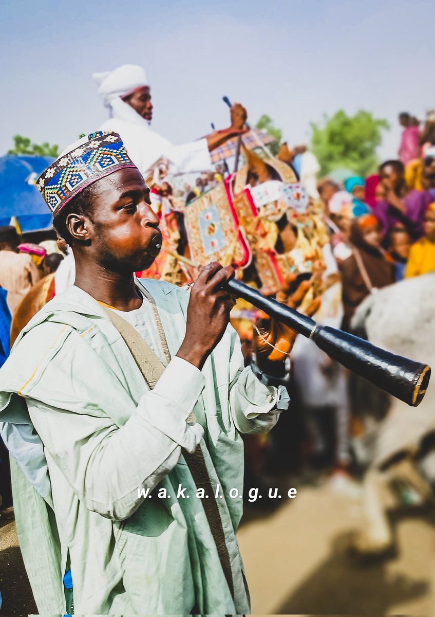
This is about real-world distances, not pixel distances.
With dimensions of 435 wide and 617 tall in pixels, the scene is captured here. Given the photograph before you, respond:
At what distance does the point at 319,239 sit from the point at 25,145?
3.81 meters

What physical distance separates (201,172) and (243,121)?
0.61 metres

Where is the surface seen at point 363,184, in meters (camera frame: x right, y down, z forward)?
(1.28, -1.08, 4.46)

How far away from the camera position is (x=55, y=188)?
1.60 m

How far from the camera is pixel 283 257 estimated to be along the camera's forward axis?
15.4 feet

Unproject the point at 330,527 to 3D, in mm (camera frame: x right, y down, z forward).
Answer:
(987, 1913, 4445)

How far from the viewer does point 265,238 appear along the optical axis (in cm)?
468

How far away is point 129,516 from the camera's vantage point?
134 centimetres

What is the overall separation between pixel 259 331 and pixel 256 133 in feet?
11.8

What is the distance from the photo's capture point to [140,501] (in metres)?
1.25

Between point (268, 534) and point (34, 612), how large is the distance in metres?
1.97

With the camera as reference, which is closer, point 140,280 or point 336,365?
point 140,280

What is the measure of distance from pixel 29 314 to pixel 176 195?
6.52 feet

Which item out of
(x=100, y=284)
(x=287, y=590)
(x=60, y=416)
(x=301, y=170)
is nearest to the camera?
(x=60, y=416)

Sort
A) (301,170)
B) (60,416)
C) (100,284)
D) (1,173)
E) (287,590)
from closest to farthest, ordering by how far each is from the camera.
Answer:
(60,416)
(100,284)
(287,590)
(301,170)
(1,173)

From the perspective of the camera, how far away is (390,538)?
13.9 ft

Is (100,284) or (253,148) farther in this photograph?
(253,148)

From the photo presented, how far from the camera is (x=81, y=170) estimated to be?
5.08 ft

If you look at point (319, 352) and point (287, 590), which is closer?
point (287, 590)

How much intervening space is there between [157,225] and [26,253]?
4.77m

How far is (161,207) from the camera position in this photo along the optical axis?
486 centimetres

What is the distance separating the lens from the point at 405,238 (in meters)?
4.40

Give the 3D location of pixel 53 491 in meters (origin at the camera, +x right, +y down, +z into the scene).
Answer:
(-0.48, 0.53, 1.48)
